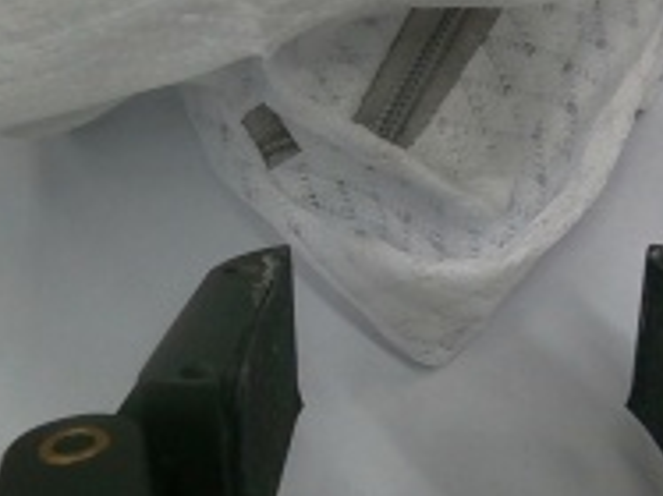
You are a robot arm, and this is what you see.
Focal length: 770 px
### Quick one: the bag at [437, 292] nearer the lens than point [264, 118]? Return a boolean.
true

### Depth estimate for the grey zipper at [430, 72], please. In cm, please. Roughly is fine.
11 cm

### 8.2 cm — is point [452, 465] closer than that to the camera? Return a boolean.
false

### How far apart are the grey zipper at [430, 72] and the bag at [437, 292] in real space, point to point? In cm, please. Roughly is fine.
3 cm

### Estimate the camera's range to point [625, 196]. In cm, please. Roughly is fine.
13 cm

